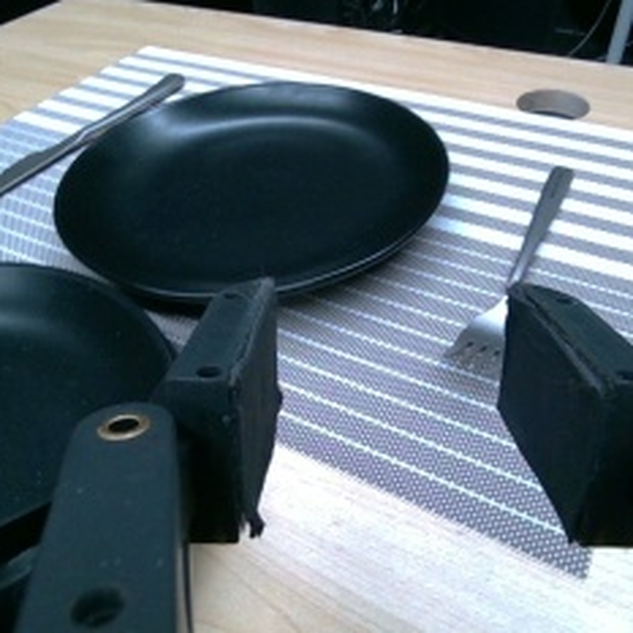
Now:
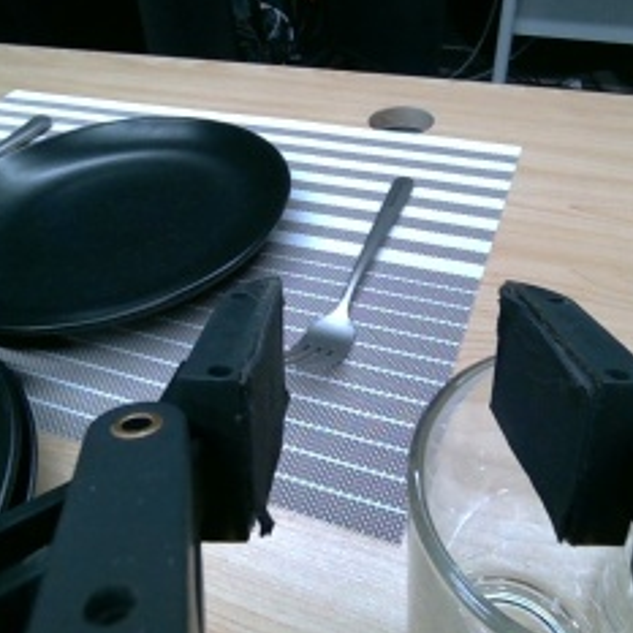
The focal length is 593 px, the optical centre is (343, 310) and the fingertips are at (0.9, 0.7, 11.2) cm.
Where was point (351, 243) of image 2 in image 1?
[509, 234]
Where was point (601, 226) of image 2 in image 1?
out of view
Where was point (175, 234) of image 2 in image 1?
[322, 208]
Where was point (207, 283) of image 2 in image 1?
[361, 265]
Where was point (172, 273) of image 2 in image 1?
[320, 249]
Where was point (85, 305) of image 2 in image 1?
[231, 276]
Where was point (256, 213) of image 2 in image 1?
[410, 193]
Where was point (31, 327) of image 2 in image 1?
[176, 293]
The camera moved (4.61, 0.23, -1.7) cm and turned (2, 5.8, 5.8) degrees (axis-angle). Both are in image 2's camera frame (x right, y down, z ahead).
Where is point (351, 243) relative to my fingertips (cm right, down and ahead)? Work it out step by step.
In image 1: (509, 234)
Lens distortion: small
Corrected for the turn = (509, 234) rotated by (-2, -5.8, -5.8) degrees = (438, 243)
Shift in x = 438 − 351 = 87 px
Pixels from centre = 438 − 343 = 95 px
Depth = (focal length × move right − pixels from centre × move ahead) / shift = (593 × 4.61 − 95 × (-1.7)) / 87 = (2733.73 − (-161.5)) / 87 = 2895.23 / 87 = 33.3 cm
Right of the camera = (x − centre x) × depth / focal length = (351 − 343) × 33.3 / 593 = 0.4 cm
Down from the camera = (y − centre y) × depth / focal length = (243 − 310) × 33.3 / 593 = -3.8 cm
From the fingertips = (right, down, depth) − fingertips = (0.4, -3.8, 33.3) − (0.9, 0.7, 11.2) = (-0.5, -4.5, 22.1) cm
Would closing now pinch that exact spot? no
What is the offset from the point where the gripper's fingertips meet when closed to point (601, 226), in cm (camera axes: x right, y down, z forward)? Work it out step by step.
In image 1: out of view, so can't triangulate
Estimated depth ≈ 33.5 cm
Right of the camera = (x − centre x) × depth / focal length = (601 − 343) × 33.5 / 593 = 14.6 cm
Down from the camera = (y − centre y) × depth / focal length = (226 − 310) × 33.5 / 593 = -4.7 cm
From the fingertips = (right, down, depth) − fingertips = (14.6, -4.7, 33.5) − (0.9, 0.7, 11.2) = (13.7, -5.4, 22.3) cm
Would closing now pinch that exact spot? no
